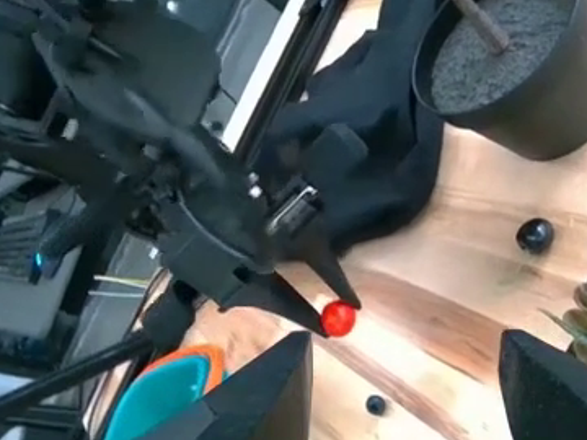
(1) Determine which of the red cherry seen at (339, 312) and the black cloth seen at (375, 193) is farther from the gripper's fingertips and name it.
Solution: The black cloth
(2) Which side of the image would the black cloth seen at (375, 193) move toward on its way to the small dark round fruit seen at (535, 237), the left or the right?
Solution: Right
(3) As the frame is displayed, does the small dark round fruit seen at (535, 237) sit down or up from the red cherry seen at (339, 312)?
Solution: Up
(4) Will the fingertips go beyond the small dark round fruit seen at (535, 237) if the gripper is pushed forward 4 inches?
Solution: Nope
